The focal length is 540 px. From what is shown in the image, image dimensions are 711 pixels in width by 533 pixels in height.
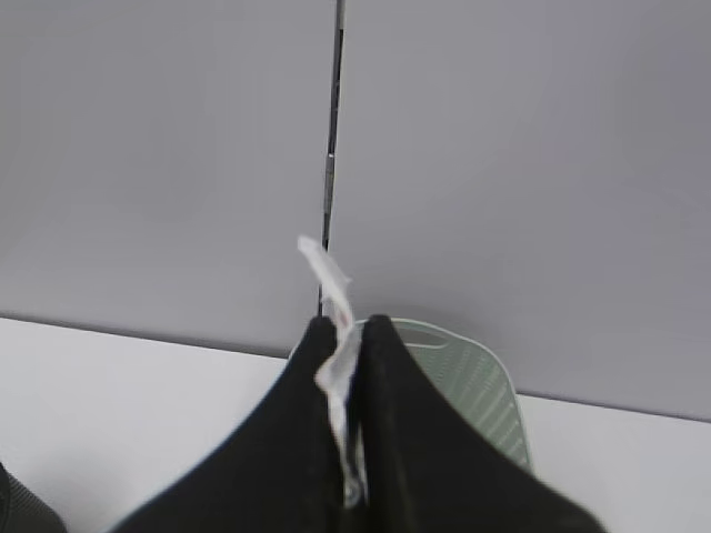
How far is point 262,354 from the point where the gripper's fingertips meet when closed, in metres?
0.340

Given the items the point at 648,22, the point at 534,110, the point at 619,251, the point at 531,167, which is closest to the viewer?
the point at 648,22

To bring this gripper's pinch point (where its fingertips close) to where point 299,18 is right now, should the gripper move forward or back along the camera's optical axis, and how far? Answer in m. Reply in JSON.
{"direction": "forward", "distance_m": 0.129}

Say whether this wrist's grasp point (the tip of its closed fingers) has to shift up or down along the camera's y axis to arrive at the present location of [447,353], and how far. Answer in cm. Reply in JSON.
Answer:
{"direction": "down", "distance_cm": 4.4}

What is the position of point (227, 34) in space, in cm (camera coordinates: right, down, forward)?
(-6.1, -9.9, 25.8)

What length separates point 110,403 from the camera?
1.298 ft

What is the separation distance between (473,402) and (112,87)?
283 mm

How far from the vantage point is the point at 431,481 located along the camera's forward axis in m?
0.064

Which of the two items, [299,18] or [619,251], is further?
[619,251]

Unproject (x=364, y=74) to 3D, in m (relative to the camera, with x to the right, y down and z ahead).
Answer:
(0.004, -0.083, 0.267)

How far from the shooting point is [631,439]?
0.408 metres

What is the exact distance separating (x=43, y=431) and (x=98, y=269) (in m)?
0.117

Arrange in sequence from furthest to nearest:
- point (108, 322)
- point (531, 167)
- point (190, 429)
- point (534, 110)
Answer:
point (108, 322)
point (190, 429)
point (531, 167)
point (534, 110)

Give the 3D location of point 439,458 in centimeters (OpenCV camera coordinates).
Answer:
(1.0, 2.7, 7.0)

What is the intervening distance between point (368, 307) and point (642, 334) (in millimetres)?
188

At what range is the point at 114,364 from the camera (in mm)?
419

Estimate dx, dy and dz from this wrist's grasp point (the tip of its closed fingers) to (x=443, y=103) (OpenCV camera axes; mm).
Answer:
(44, -96, 152)

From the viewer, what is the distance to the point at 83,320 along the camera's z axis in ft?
1.437

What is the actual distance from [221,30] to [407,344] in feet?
0.701

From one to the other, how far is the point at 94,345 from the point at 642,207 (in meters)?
0.397

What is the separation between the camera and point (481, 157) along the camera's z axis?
292 mm

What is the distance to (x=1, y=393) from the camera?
395 millimetres

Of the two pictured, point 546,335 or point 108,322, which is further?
point 108,322

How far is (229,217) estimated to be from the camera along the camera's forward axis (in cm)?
33.7

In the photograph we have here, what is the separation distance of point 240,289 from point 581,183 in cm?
23.3

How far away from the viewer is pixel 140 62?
272 mm

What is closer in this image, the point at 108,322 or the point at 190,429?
the point at 190,429
